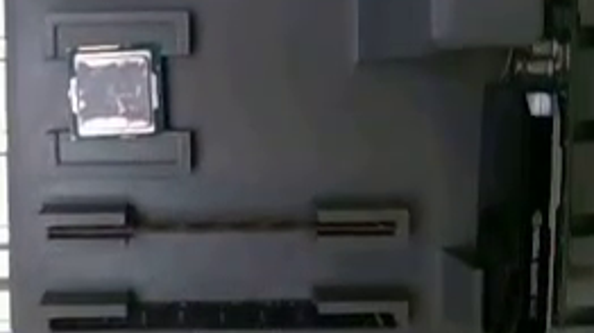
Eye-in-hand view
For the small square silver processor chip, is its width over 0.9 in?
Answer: Yes.
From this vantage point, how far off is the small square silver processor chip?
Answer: 13.9 in.
